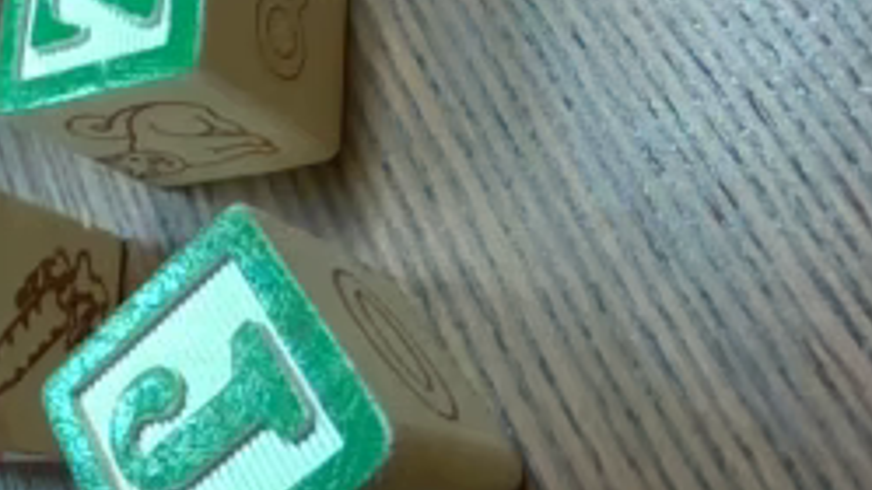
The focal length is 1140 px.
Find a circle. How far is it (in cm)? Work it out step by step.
Position in the image: (404, 355)
Edges: (339, 269), (450, 418)
Size in the image = √((450 − 339)² + (418 − 269)²) = 186 px
Real size ≈ 1.8 cm
Distance from the camera = focal length × real size / size in the image = 1140 × 1.8 / 186 = 11.0 cm
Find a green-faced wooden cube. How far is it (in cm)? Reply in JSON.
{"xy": [169, 50], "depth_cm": 11.8}
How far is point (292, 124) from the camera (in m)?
0.13
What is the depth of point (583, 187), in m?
0.12
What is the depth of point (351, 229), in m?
0.14
